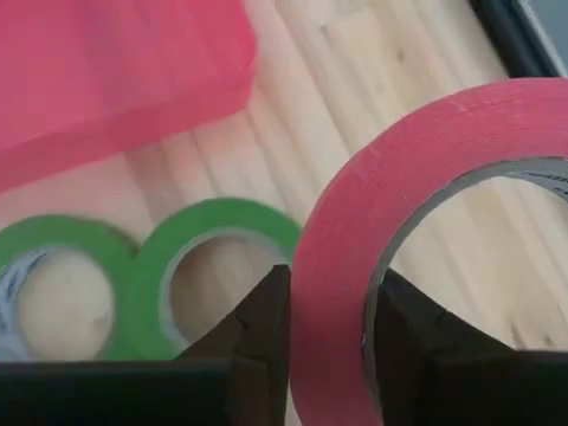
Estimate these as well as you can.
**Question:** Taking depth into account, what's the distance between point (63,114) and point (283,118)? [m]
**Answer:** Roughly 0.159 m in a straight line.

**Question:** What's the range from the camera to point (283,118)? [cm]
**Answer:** It's 27.2 cm away.

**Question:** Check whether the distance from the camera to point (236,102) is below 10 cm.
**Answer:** Nope.

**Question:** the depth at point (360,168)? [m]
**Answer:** Roughly 0.087 m.

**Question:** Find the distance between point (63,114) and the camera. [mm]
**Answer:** About 277 mm from the camera.

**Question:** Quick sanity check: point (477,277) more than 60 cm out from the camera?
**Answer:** Nope.

